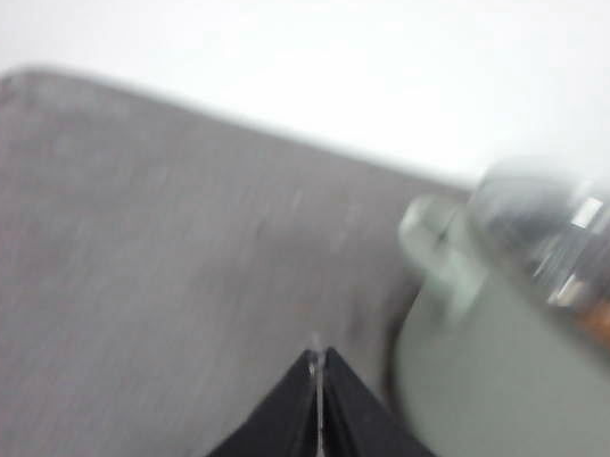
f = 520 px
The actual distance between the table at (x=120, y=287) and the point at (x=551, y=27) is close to 58.8 centimetres.
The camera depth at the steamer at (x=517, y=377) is 23.5 centimetres.
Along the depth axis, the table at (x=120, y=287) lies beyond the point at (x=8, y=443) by 11.8 centimetres.
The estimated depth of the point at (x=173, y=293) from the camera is 37.7 centimetres.
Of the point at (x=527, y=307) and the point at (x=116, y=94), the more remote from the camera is the point at (x=116, y=94).
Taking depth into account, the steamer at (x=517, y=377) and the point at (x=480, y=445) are 4.4 centimetres apart.
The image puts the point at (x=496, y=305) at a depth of 24.5 centimetres.
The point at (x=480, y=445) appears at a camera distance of 25.2 centimetres.
